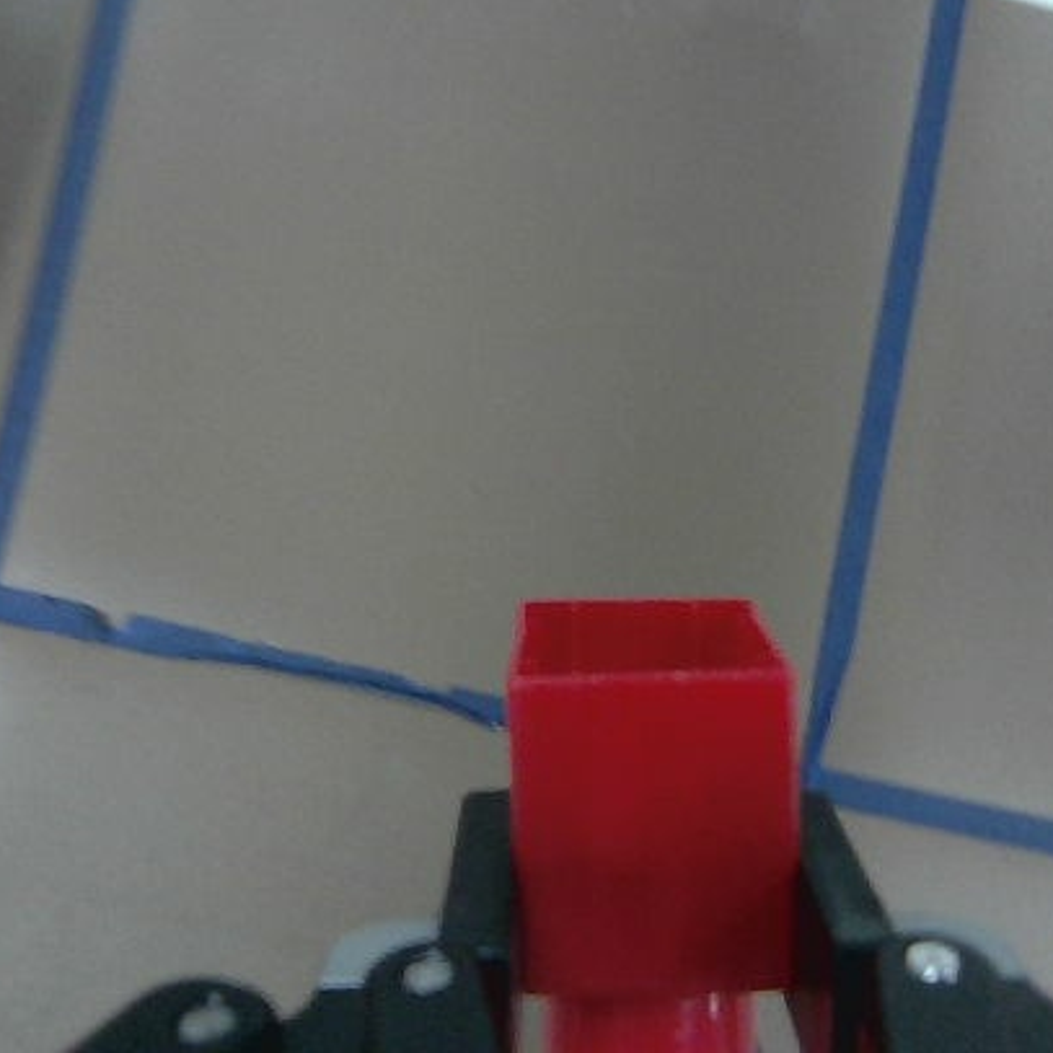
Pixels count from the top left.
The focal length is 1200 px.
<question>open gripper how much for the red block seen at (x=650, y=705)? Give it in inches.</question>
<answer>Around 1.3 in</answer>
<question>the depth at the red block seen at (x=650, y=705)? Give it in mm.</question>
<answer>Around 136 mm</answer>
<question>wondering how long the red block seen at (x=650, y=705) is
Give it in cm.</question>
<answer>Around 5.1 cm</answer>
